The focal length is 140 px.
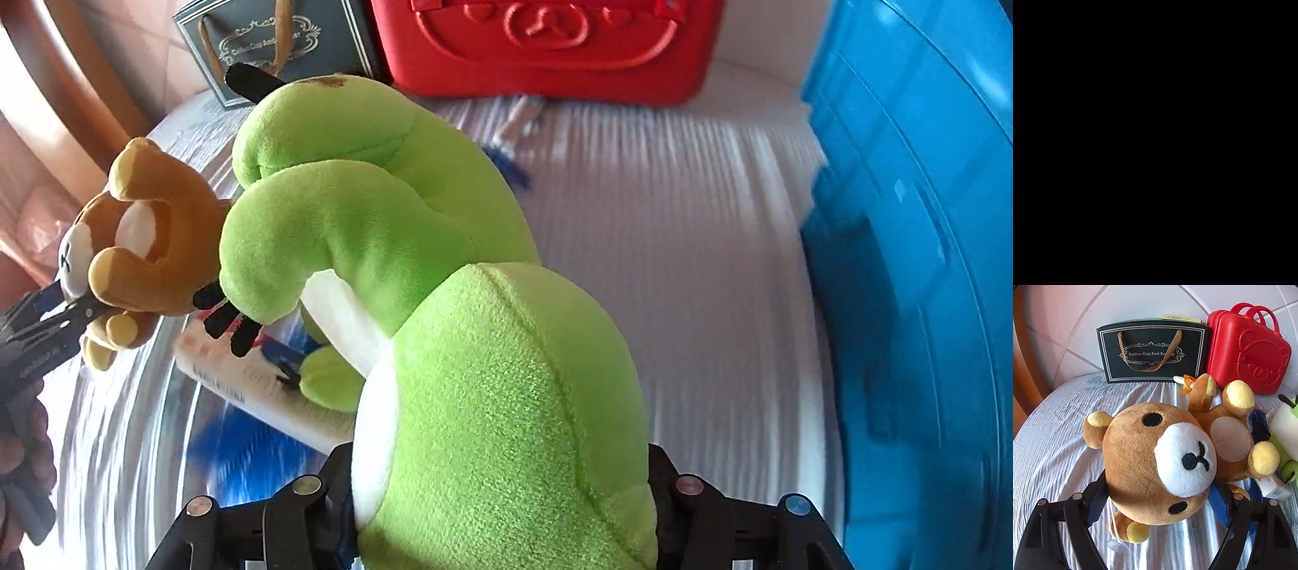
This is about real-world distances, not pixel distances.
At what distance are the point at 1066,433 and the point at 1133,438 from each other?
261 millimetres

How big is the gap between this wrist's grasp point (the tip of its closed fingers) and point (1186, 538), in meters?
0.12

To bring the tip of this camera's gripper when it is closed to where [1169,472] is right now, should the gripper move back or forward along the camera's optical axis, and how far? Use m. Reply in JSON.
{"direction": "back", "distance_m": 0.056}

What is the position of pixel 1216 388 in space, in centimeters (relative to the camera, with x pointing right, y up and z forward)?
(17.4, 11.3, 34.8)

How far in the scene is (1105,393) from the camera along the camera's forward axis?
0.35 meters

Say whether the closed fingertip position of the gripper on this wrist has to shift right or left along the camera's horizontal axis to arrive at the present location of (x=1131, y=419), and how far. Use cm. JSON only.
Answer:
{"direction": "left", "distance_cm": 1.8}

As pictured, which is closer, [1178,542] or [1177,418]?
[1177,418]

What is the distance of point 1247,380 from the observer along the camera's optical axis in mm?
298

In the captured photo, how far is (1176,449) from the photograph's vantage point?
0.07 meters

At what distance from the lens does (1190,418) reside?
0.321 feet

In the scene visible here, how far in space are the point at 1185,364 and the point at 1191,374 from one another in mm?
34

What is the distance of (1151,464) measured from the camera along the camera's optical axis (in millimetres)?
78

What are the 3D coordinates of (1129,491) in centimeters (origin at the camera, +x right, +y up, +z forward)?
(-1.7, -4.1, 7.8)

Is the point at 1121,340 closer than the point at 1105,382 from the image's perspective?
Yes

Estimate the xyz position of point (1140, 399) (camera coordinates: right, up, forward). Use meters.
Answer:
(-0.036, 0.069, 0.326)

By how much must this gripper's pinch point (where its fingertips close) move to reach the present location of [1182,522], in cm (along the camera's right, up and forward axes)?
(3.8, -9.3, 2.4)

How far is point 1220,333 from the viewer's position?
23.3cm

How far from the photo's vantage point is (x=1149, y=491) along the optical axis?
75mm

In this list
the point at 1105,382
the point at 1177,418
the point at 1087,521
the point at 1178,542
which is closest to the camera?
the point at 1087,521

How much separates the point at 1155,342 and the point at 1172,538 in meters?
0.39

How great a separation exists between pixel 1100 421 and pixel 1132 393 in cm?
25.0

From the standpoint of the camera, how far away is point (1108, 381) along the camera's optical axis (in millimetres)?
377

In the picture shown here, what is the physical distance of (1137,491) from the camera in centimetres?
7.6

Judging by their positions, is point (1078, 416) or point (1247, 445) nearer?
point (1247, 445)

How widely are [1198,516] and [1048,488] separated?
0.27 meters

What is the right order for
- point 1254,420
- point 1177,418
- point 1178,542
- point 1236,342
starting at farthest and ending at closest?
point 1254,420
point 1236,342
point 1178,542
point 1177,418

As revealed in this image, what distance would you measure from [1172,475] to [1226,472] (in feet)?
0.19
